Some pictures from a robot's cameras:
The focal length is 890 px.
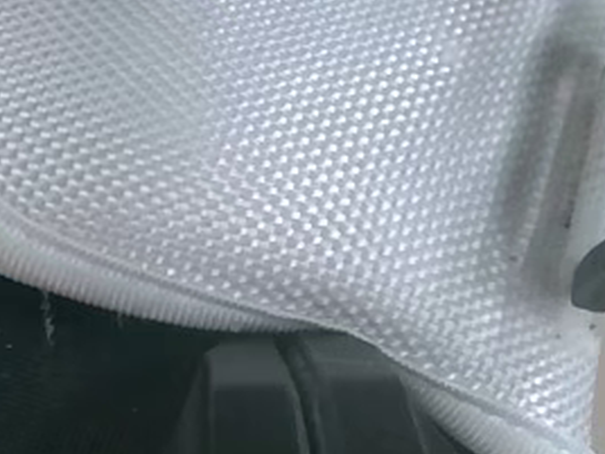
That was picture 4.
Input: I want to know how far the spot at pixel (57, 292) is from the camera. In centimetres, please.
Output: 9.8
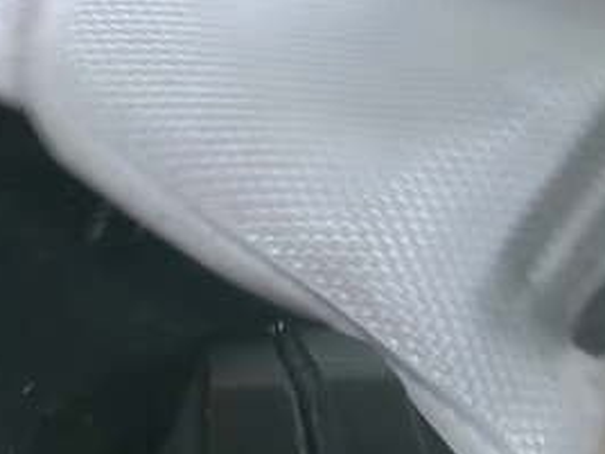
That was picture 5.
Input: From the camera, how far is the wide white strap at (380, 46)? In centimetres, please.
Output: 11.6
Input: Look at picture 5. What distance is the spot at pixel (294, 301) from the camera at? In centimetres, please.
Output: 9.5
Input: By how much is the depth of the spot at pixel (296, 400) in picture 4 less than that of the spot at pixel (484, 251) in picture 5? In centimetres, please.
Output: 3.2
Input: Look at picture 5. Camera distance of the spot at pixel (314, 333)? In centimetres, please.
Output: 9.1
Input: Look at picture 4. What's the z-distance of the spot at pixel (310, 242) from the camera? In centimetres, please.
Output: 9.8
